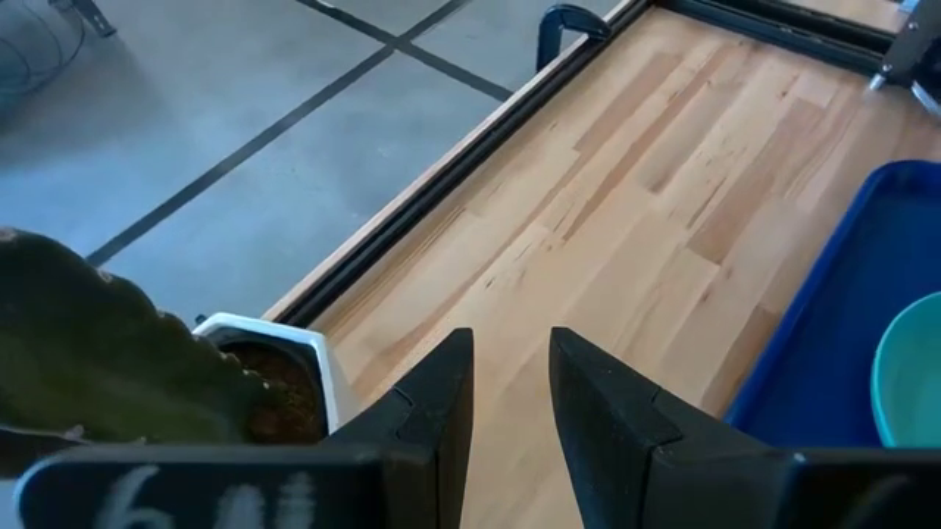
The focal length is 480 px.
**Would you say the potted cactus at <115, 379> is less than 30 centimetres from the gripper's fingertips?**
Yes.

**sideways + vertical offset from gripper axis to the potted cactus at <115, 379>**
14.2 centimetres to the left, 4.2 centimetres down.

